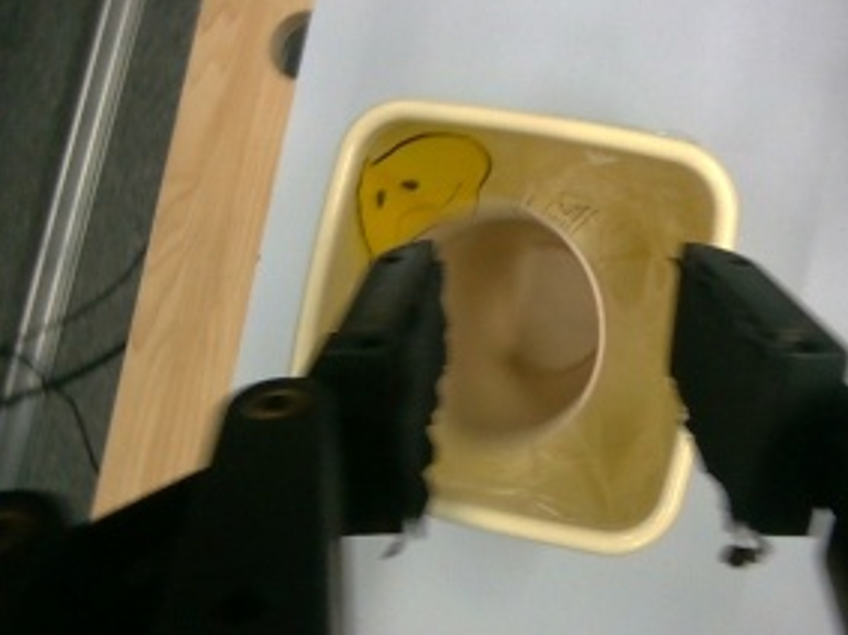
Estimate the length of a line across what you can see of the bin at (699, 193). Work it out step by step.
Physical size ~ 15.6 cm
Edges: (466, 522), (542, 119)
Size in pixels = sqrt((542 - 466)**2 + (522 - 119)**2) = 410 px
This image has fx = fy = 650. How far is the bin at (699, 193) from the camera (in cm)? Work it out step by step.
Distance = focal length * physical size / size in pixels = 650 * 15.6 / 410 = 24.7 cm
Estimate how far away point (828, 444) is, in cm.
7.7
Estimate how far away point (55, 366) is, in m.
1.213
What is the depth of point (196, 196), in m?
0.465
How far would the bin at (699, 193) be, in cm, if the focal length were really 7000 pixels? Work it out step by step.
Distance = focal length * physical size / size in pixels = 7000 * 15.6 / 410 = 266.3 cm
